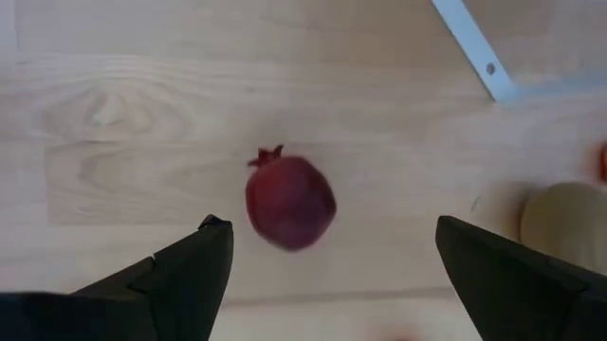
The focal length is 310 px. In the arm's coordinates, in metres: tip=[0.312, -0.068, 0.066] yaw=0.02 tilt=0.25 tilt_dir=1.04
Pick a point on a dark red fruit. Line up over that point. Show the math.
Dark red fruit: at (290, 202)
Going straight down, the gripper lands at: (315, 201)
Offset right in the picture ≈ -0.012 m
Offset up in the picture ≈ 0.000 m
Picture right, in the arm's axes = (cos(yaw), sin(yaw)) = (cos(0.02), sin(0.02)) = (1.000, 0.020)
Picture up, in the arm's axes = (-sin(yaw), cos(yaw)) = (-0.020, 1.000)
Move = offset right × picture right + offset up × picture up = -0.012 × (1.000, 0.020) + 0.000 × (-0.020, 1.000) = (-0.012, 0.000) m
New position = tip + move = (0.312, -0.068) + (-0.012, 0.000) = (0.300, -0.068) m
Distance to move = √((-0.012)² + 0.000²) = 0.012 m
Lined up to begin with (within 0.02 m)? 0.012 < 0.02, so yes
